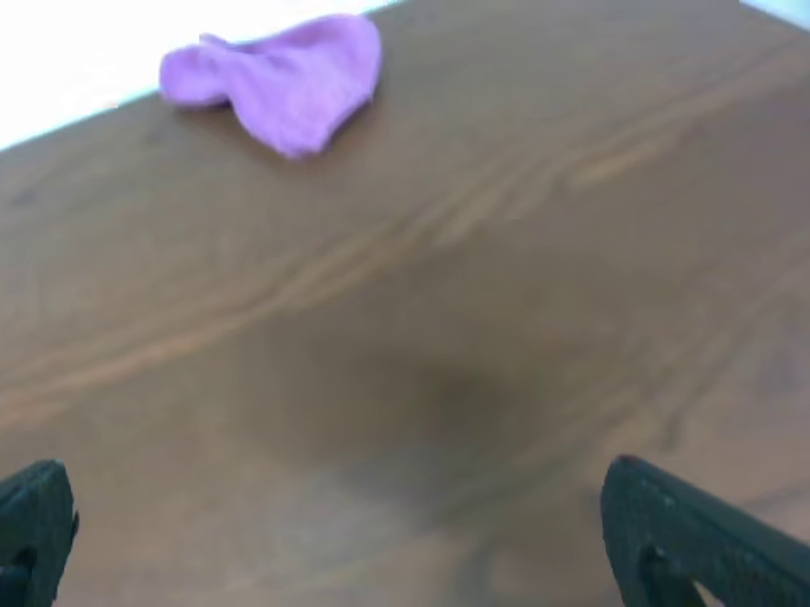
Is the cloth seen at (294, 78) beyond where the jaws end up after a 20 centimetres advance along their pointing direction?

Yep

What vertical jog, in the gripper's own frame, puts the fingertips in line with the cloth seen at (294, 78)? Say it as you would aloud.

Up five centimetres

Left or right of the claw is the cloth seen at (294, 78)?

Left

